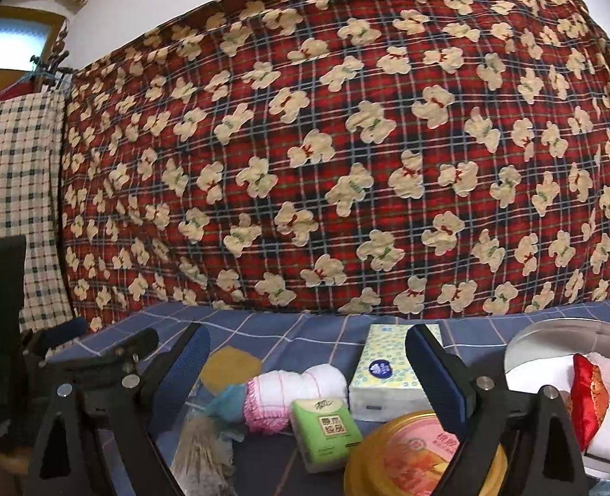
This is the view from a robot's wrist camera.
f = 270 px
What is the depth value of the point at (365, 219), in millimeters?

416 mm

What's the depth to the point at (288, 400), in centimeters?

21.4 cm

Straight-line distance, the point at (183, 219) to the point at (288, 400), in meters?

0.417 m

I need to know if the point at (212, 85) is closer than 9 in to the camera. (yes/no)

no

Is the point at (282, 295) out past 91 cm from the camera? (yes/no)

no

